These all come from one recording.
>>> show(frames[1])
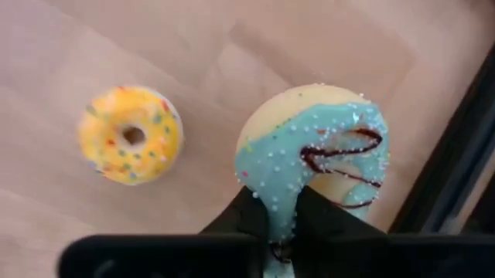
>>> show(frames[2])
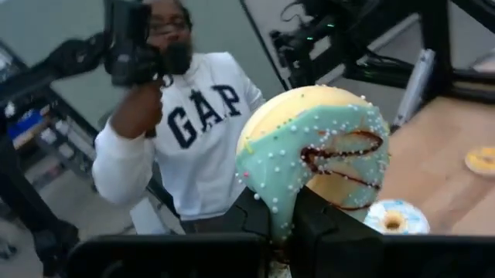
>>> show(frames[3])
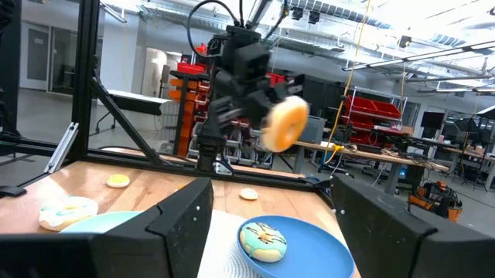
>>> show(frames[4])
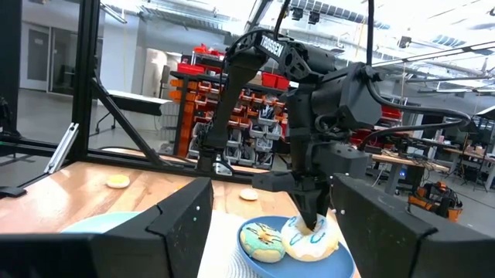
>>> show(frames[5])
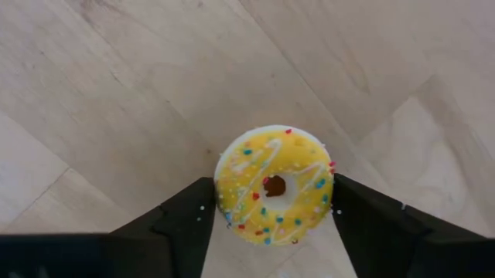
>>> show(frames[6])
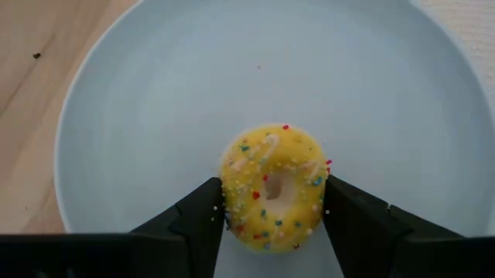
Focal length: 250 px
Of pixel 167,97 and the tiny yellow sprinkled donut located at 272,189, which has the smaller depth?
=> the tiny yellow sprinkled donut located at 272,189
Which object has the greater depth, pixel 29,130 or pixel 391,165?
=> pixel 29,130
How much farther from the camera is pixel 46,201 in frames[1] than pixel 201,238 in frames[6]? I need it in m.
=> 0.062 m
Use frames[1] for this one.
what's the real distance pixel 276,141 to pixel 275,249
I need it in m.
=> 0.036 m
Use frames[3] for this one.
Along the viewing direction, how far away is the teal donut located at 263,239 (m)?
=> 0.406 m
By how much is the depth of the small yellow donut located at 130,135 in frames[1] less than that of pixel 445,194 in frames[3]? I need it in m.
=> 2.188 m
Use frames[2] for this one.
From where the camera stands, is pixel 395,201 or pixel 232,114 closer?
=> pixel 395,201
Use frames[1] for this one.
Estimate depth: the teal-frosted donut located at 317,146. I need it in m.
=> 0.081 m
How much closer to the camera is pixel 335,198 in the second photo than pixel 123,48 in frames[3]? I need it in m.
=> 4.616 m
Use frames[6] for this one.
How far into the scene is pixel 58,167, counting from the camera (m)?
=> 0.101 m
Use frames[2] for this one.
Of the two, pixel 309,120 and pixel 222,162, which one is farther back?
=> pixel 222,162
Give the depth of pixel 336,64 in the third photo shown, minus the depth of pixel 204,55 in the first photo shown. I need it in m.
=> 4.819 m
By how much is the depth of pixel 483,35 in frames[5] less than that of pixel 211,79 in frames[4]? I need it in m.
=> 2.311 m
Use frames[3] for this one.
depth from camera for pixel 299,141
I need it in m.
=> 2.394 m
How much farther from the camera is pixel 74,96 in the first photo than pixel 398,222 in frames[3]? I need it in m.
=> 0.065 m
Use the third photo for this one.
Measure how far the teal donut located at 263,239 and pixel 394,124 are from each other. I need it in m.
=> 3.837 m
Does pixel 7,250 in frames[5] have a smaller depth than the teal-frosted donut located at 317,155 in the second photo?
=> yes
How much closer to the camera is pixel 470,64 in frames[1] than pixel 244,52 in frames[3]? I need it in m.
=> 0.222 m
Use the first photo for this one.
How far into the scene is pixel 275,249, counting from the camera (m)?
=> 0.083 m
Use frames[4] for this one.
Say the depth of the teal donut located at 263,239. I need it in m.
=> 0.406 m
